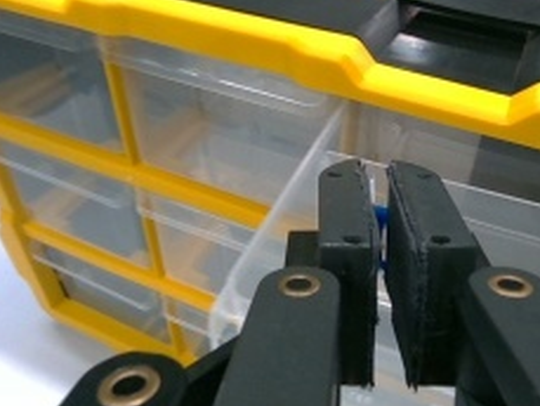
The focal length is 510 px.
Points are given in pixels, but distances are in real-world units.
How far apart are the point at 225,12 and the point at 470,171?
11.5 cm

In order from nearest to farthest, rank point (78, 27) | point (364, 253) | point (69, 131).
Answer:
1. point (364, 253)
2. point (78, 27)
3. point (69, 131)

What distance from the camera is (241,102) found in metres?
0.228

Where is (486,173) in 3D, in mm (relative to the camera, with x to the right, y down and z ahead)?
(82, -11, 185)

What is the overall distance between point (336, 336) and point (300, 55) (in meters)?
0.141

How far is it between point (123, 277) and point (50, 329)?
15.3cm

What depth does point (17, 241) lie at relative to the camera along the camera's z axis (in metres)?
0.405

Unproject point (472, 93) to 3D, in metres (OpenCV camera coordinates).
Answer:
(0.071, -0.038, 0.170)

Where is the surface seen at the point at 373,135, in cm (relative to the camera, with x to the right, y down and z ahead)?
(4.1, -2.7, 19.8)

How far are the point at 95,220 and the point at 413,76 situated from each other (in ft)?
0.808

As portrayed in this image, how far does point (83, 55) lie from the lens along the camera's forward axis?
260 mm

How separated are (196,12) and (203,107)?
0.048m

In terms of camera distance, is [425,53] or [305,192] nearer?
[305,192]

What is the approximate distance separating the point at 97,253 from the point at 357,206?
1.027 ft

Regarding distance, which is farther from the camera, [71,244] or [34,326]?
[34,326]

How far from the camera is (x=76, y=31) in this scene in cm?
23.8

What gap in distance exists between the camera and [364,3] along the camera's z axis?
0.212 m

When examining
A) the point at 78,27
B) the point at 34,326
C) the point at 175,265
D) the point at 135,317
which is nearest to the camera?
the point at 78,27

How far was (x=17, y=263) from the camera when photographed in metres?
0.430

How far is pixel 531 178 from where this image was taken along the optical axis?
0.178 metres

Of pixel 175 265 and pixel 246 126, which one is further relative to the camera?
pixel 175 265

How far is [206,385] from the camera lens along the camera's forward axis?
0.229 feet

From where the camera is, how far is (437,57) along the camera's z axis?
0.191 meters
